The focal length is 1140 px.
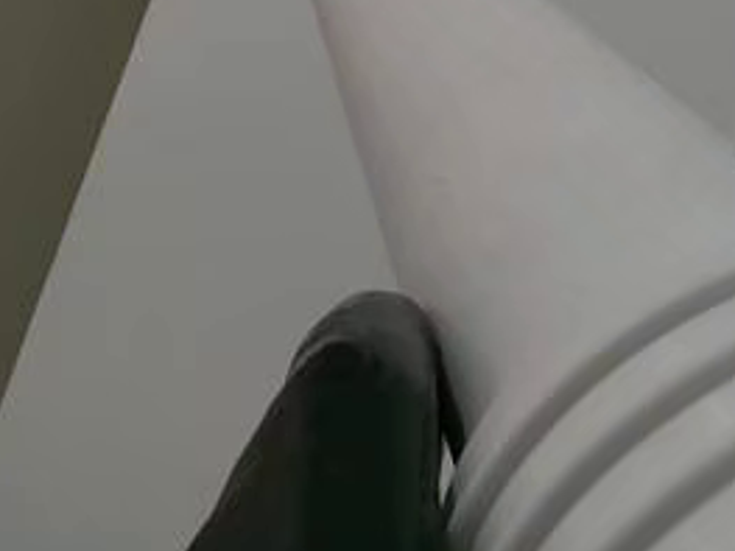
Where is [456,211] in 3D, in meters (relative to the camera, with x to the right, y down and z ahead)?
(0.007, -0.005, 0.087)

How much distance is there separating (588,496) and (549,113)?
3.4 centimetres

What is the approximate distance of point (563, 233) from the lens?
7.8 centimetres

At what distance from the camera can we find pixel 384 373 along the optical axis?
73 millimetres

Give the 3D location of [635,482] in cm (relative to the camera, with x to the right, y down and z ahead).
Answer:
(1.5, 1.1, 6.4)

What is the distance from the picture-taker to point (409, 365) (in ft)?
0.244

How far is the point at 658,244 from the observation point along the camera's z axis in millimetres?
73

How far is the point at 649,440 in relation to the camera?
2.52 inches

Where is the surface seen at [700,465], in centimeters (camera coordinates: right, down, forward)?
(1.8, 1.0, 6.4)

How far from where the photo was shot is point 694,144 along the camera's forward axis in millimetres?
82

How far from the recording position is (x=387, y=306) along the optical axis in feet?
0.274

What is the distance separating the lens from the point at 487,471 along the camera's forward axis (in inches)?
2.69

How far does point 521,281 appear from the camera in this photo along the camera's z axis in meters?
0.078
